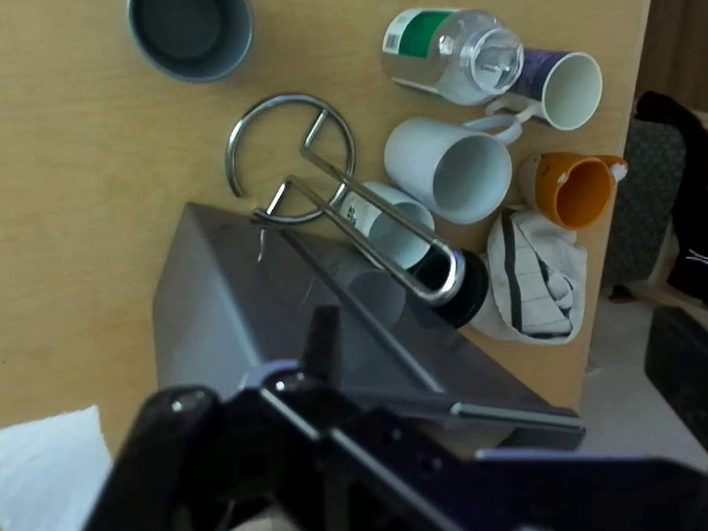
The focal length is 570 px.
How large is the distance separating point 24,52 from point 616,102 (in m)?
0.655

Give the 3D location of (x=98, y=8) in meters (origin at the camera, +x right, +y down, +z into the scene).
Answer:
(-0.209, -0.211, 0.478)

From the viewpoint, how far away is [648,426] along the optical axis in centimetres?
121.7

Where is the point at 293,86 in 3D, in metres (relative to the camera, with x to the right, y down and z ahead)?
(-0.058, -0.175, 0.560)

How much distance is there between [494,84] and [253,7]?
229 millimetres

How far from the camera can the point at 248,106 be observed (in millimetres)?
551

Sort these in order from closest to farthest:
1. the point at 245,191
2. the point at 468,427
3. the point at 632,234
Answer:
the point at 468,427 → the point at 245,191 → the point at 632,234

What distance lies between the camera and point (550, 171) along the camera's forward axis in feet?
2.077

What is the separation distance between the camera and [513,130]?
0.547 metres

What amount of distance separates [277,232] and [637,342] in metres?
1.271

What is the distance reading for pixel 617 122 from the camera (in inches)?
28.90

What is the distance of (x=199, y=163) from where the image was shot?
554 mm

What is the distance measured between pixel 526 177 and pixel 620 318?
3.685ft

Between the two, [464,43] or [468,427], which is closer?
[468,427]

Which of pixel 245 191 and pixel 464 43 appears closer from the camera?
pixel 464 43

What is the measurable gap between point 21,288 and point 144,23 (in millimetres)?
262

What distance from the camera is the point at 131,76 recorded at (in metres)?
0.505

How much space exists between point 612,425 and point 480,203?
900 mm

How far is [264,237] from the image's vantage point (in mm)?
535

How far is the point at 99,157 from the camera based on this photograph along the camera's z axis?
1.707 ft

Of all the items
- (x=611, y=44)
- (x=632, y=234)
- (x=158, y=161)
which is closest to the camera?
(x=158, y=161)

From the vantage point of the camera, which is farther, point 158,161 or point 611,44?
point 611,44

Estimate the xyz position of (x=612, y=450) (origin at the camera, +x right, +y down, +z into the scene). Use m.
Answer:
(0.538, 0.386, 1.164)
